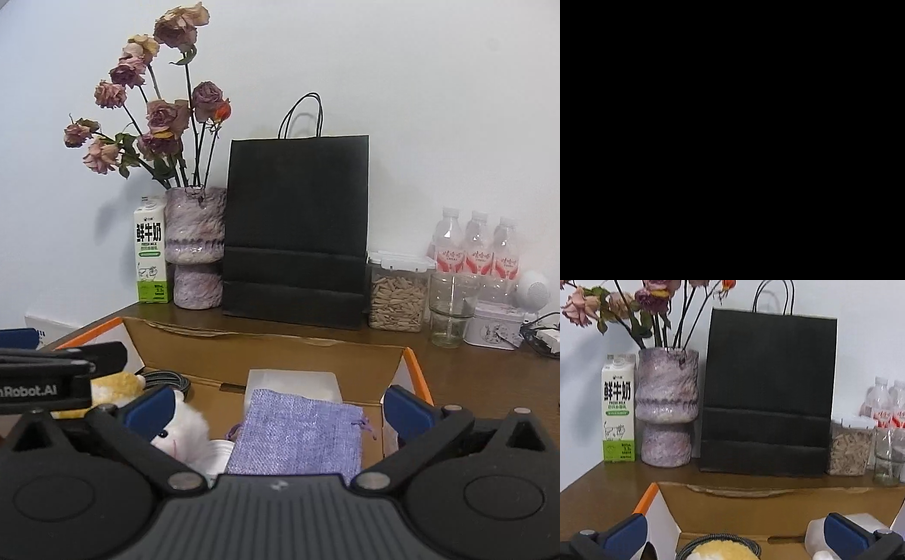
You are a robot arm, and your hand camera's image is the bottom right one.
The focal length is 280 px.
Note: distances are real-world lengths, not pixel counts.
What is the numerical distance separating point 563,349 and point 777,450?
608mm

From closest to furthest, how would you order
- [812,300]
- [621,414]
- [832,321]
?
[832,321]
[621,414]
[812,300]

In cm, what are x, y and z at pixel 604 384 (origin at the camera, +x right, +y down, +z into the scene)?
(-27.0, -8.0, 54.3)

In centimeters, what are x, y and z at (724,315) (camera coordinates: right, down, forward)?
(-1.6, -20.9, 52.5)

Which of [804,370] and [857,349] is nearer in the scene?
[804,370]

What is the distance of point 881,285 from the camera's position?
1.949 ft

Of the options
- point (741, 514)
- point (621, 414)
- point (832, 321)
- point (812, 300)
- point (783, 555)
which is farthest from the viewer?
point (812, 300)

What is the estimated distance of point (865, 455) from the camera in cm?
55.4

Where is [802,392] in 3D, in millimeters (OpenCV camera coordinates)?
(136, -56, 531)

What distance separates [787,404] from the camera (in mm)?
536

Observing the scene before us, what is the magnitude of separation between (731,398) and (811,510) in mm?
290

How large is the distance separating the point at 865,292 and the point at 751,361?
37.9 centimetres

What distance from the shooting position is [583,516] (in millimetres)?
333

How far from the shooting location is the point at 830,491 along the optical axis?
305mm

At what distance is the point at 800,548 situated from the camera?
0.970ft

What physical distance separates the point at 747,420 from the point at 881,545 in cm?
46.5

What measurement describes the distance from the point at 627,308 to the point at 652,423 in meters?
0.245

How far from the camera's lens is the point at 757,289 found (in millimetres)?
607

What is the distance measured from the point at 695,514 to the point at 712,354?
1.072ft

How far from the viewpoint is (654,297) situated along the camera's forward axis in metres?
0.423

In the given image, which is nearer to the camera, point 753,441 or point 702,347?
point 753,441

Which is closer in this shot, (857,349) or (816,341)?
(816,341)

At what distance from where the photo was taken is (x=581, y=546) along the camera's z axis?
7.7 cm
